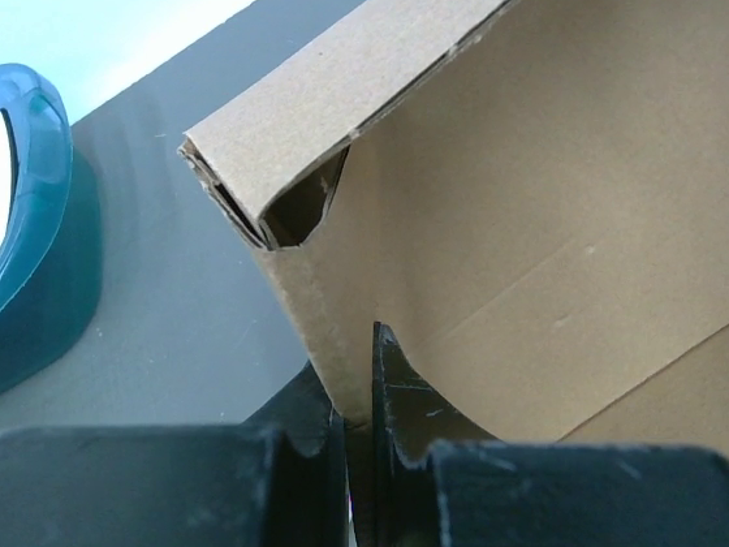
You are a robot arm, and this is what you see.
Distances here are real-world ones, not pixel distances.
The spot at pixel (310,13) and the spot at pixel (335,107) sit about 37.2 cm from each other.
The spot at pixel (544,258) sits 16.6 cm from the camera.
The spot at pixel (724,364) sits 18.5 cm from the camera.
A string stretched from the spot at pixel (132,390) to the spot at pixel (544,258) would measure 25.4 cm.
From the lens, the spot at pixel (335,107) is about 8.5 cm away.
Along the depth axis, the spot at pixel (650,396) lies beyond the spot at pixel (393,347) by 6.2 cm.
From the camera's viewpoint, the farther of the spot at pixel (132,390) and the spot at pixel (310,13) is the spot at pixel (310,13).
